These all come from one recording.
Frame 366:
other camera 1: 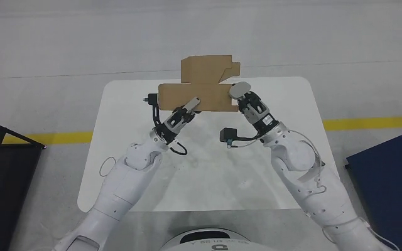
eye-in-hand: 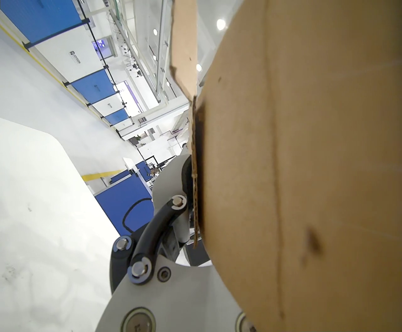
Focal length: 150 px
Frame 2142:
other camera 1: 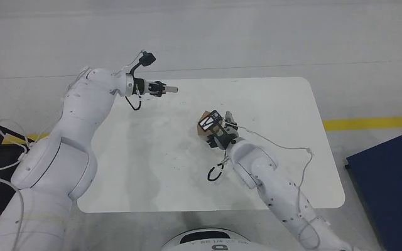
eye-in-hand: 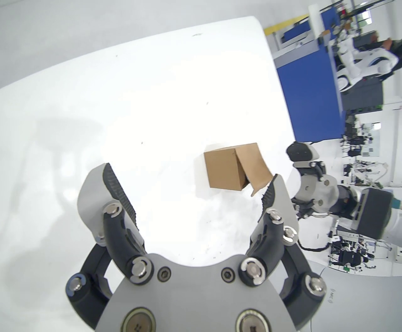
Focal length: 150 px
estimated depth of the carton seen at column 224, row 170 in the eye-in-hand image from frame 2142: 29.5 centimeters
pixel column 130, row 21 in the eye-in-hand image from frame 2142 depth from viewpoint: 87.5 centimeters
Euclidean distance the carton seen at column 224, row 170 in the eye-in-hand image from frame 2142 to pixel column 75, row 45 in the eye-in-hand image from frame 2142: 101.2 centimeters
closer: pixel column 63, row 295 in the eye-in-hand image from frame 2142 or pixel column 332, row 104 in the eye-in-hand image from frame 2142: pixel column 63, row 295 in the eye-in-hand image from frame 2142
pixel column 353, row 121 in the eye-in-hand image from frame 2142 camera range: 468.9 centimeters
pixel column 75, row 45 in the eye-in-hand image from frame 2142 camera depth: 70.3 centimeters
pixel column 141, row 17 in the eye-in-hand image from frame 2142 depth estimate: 91.4 centimeters
